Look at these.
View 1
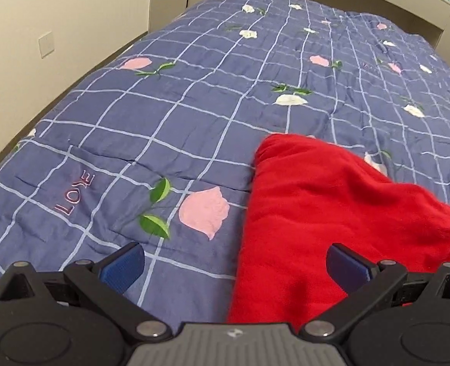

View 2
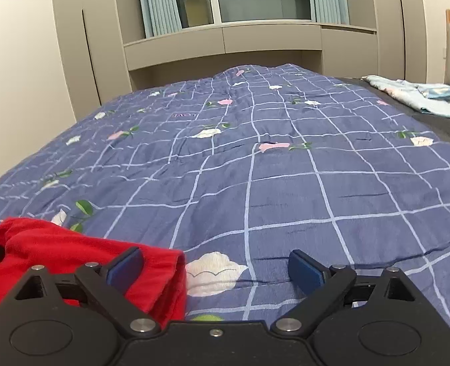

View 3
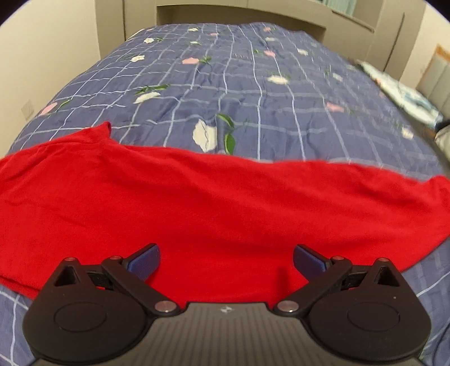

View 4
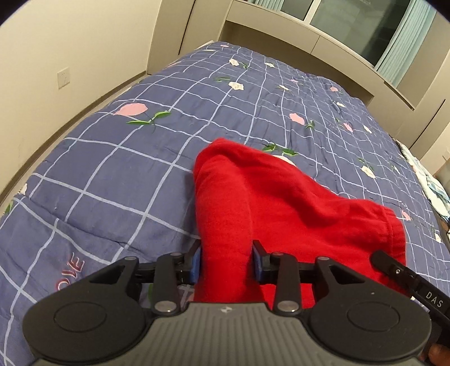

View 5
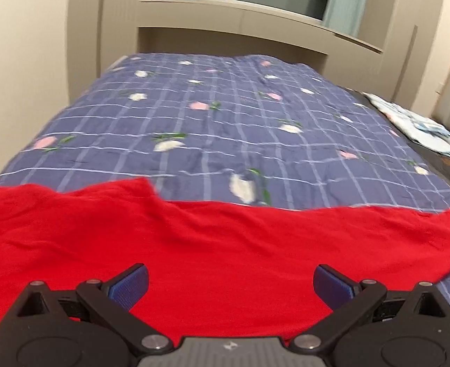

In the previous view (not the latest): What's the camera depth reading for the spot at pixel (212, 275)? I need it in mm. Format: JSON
{"result_mm": 118}

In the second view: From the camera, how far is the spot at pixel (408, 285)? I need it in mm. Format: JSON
{"result_mm": 68}

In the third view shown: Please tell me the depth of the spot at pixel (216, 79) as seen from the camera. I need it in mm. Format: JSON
{"result_mm": 368}

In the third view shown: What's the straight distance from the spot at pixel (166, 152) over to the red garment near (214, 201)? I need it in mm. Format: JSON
{"result_mm": 72}

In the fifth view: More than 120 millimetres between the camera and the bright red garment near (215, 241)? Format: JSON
{"result": true}

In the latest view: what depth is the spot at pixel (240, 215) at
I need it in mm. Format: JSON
{"result_mm": 279}

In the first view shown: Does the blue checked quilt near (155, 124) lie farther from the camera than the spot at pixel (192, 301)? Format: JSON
{"result": true}

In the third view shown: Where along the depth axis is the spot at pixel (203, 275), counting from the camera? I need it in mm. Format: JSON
{"result_mm": 147}

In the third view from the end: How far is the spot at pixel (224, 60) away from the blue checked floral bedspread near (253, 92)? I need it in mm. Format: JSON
{"result_mm": 188}

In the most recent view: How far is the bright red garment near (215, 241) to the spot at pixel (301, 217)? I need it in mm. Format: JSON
{"result_mm": 115}

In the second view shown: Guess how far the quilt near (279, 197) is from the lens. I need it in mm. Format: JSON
{"result_mm": 209}

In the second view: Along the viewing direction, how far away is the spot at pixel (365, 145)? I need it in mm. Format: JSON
{"result_mm": 294}

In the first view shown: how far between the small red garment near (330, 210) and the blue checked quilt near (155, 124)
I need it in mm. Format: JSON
{"result_mm": 195}

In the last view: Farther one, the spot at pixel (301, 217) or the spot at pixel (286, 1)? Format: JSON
{"result": "spot at pixel (286, 1)"}

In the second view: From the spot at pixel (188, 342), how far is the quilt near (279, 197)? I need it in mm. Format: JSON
{"result_mm": 171}

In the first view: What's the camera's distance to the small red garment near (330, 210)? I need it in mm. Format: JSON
{"result_mm": 218}

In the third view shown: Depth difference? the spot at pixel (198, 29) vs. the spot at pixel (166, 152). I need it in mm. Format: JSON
{"result_mm": 522}

